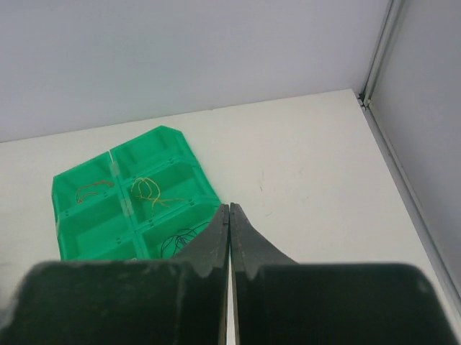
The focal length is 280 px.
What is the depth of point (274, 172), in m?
0.669
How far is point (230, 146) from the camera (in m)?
0.729
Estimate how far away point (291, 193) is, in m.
0.631
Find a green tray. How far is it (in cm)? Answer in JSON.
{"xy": [109, 206], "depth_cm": 62.8}
